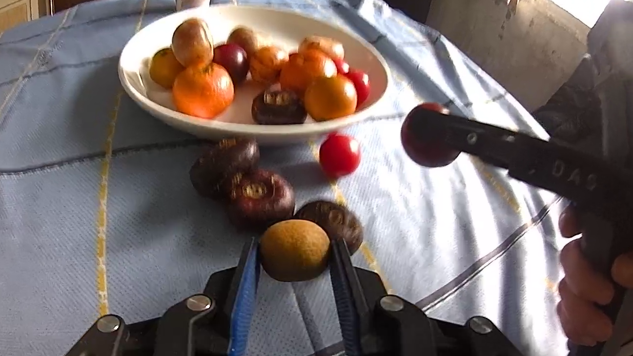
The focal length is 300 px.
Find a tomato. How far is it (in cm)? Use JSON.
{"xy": [340, 152], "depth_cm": 20.1}
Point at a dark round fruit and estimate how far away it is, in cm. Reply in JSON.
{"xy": [335, 218], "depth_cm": 16.4}
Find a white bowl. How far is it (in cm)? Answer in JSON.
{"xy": [286, 29], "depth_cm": 34.7}
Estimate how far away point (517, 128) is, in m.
0.32
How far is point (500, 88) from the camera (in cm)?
36.5
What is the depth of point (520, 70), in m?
1.07
